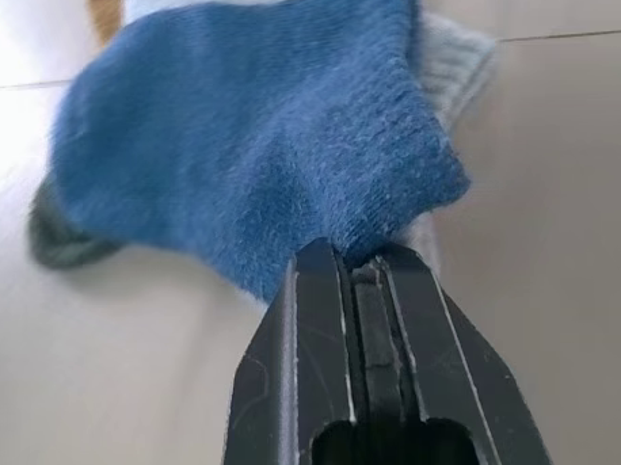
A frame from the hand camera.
Say how far point (185, 397) is from point (305, 61). Measure in millimetres.
110 mm.
At what distance from the camera does the blue sock at (259, 130) appear (millimetres)?
136 mm.
How far off is the blue sock at (259, 130) from point (499, 95) (millimetres)?
68 mm.
What depth would a depth sensor at the camera report for point (79, 137) (millimetres)?
159 mm.
What depth does the camera see point (416, 320) at (millimetres)?
70 mm.
